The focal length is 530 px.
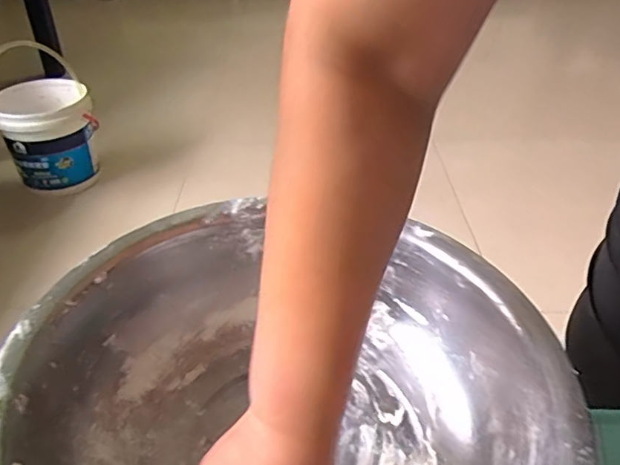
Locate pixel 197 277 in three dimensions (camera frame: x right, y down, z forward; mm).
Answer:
(-96, 38, 448)

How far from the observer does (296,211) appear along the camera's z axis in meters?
0.28

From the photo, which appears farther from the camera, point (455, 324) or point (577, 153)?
point (577, 153)

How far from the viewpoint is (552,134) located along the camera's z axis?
553 mm

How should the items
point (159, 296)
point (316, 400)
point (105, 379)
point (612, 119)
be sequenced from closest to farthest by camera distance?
point (316, 400) < point (105, 379) < point (159, 296) < point (612, 119)

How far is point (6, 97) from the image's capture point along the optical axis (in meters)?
1.50

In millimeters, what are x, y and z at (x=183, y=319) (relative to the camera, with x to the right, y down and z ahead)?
(-108, 75, 447)

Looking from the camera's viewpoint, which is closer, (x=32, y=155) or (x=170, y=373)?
(x=170, y=373)

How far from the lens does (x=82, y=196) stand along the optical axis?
156.4 cm

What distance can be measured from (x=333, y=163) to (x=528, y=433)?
7.98 inches

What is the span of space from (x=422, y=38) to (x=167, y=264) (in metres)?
0.28

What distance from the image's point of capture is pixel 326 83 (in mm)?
257

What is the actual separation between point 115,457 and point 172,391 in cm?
6.6

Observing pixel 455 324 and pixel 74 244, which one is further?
pixel 74 244

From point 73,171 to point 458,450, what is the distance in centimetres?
146.2

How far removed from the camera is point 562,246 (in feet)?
1.80

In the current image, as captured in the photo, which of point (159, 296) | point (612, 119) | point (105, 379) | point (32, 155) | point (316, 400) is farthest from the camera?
point (32, 155)

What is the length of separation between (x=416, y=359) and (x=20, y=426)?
290mm

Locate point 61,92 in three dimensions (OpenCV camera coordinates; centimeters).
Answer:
(-75.5, -42.4, 157.2)

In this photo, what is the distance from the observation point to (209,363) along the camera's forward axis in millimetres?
443

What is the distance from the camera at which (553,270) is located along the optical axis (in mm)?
548

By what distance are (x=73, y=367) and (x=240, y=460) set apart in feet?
0.49

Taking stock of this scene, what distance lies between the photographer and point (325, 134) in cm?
26.1
